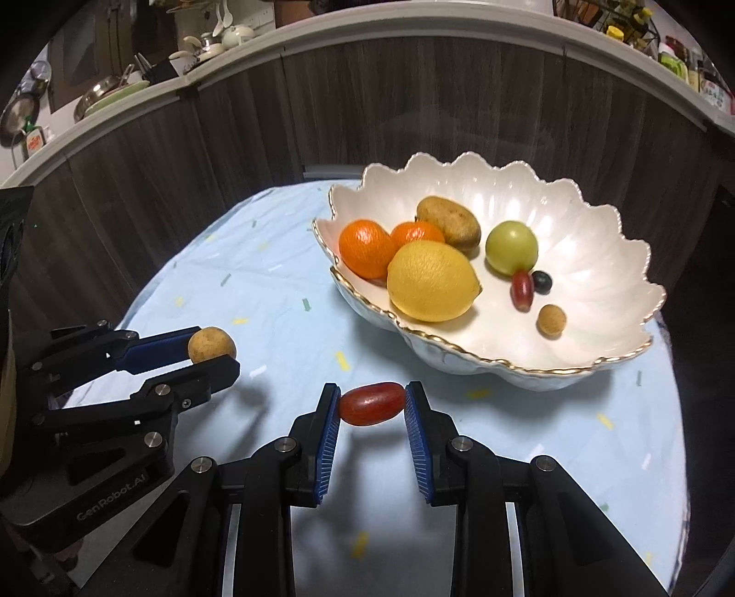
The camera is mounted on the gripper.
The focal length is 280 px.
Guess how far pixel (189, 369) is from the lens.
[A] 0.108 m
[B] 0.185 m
A
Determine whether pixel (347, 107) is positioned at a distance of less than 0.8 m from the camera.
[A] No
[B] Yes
B
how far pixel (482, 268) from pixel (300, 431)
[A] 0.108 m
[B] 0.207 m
B
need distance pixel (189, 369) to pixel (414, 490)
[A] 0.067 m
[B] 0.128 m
B
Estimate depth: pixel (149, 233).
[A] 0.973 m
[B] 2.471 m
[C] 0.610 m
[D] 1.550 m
C
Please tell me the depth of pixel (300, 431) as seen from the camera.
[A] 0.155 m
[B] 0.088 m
B
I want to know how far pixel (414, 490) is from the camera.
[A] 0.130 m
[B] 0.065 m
A
